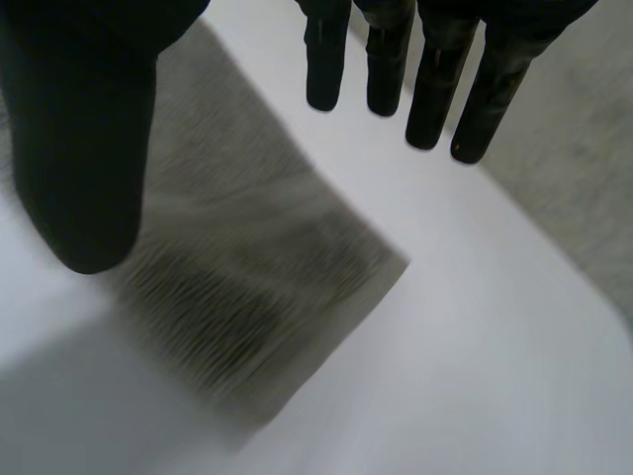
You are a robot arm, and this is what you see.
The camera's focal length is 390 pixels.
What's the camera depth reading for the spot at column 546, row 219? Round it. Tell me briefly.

I'd estimate 58 cm.

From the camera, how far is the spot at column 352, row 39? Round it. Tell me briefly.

61 cm or so.

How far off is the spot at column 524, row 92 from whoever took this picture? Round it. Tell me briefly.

54 cm.

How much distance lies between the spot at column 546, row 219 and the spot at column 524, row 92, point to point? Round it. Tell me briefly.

Roughly 19 cm.

